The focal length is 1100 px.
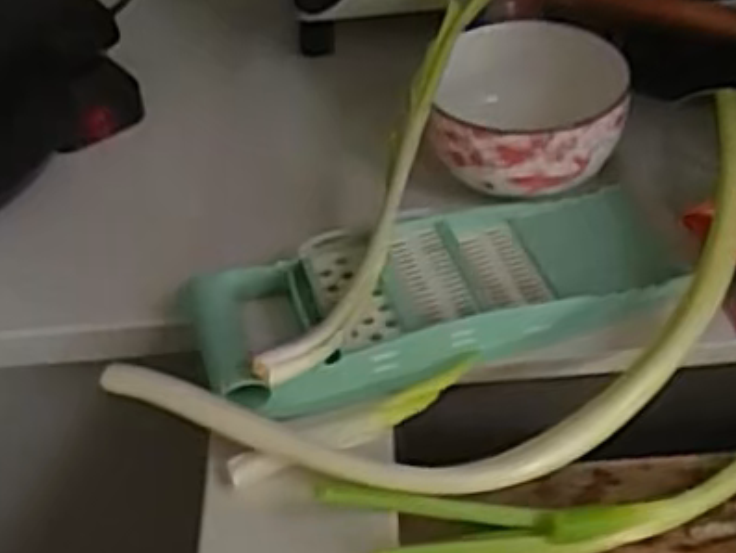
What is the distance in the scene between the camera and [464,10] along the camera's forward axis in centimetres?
67.3

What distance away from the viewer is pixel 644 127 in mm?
702

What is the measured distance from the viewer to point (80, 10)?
2.366 ft

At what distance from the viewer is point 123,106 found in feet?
2.502

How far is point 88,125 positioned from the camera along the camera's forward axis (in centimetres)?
73.1

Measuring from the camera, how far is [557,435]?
20.78 inches

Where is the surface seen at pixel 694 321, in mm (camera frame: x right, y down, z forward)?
(165, 23, 552)

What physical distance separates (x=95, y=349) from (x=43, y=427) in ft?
0.399

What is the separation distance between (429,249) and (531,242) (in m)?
0.069

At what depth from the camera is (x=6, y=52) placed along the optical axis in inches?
27.01

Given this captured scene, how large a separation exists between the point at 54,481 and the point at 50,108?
247 millimetres

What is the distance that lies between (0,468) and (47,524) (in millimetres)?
49

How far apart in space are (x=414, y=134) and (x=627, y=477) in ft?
0.742

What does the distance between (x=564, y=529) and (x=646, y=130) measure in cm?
28.4

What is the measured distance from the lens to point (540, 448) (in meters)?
0.525

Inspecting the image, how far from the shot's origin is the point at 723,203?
59.2cm

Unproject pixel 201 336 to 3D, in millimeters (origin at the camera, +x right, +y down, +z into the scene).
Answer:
(-96, 35, 639)

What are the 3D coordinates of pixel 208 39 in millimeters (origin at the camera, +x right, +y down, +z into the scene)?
(-119, -177, 835)
